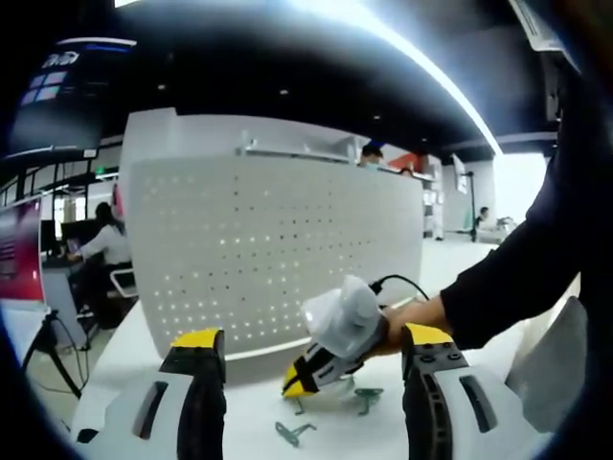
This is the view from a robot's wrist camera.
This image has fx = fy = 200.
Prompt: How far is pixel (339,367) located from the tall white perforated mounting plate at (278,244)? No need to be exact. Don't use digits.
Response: Two hundred twenty-five millimetres

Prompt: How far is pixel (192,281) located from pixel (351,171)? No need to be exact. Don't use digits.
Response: Three hundred seventy-five millimetres

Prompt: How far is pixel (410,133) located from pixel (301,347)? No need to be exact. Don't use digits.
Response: Four thousand one hundred forty-six millimetres

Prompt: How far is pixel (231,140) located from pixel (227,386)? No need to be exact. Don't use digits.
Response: Two thousand eight hundred ninety-three millimetres

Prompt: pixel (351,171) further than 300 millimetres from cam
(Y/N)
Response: Y

